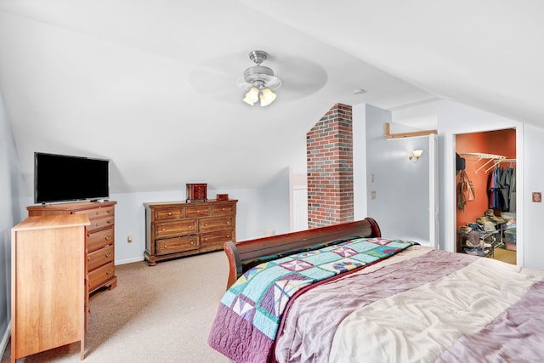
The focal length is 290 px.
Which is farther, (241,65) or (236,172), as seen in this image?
(236,172)

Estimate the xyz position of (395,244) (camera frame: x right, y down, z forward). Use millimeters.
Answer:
(1039, 528, 2416)

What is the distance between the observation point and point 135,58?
2547 mm

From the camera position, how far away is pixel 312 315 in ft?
4.51

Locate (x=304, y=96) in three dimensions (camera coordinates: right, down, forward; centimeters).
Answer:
(42, -108, 366)

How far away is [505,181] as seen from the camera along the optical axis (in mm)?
4715

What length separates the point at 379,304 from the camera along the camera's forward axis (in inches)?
54.7

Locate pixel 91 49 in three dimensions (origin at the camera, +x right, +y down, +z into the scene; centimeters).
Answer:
(-149, -109, 237)

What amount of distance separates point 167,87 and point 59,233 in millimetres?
1662

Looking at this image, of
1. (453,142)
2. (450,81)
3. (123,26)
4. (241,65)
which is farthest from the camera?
(453,142)

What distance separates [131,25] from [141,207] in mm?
3016

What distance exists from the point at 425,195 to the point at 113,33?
501 cm

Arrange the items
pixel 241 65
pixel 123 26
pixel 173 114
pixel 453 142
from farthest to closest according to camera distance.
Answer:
pixel 453 142 → pixel 173 114 → pixel 241 65 → pixel 123 26

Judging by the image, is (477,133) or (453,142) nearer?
(453,142)

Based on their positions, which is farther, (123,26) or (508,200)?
(508,200)

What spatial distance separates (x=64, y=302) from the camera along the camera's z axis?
2.09 meters

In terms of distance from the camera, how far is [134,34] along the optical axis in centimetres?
221

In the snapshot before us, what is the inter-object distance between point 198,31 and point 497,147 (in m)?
5.47

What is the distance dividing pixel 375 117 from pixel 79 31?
12.3ft

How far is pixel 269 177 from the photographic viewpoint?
17.6 feet

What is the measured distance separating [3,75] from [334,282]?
10.1 feet

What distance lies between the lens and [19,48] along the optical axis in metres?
2.23

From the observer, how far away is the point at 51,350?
7.22 ft
